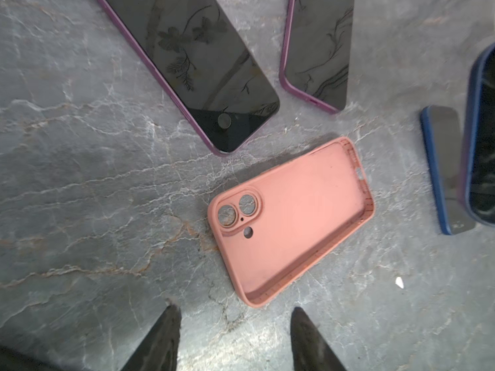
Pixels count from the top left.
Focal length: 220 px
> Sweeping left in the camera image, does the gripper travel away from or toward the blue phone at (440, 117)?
away from
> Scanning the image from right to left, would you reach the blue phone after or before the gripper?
before
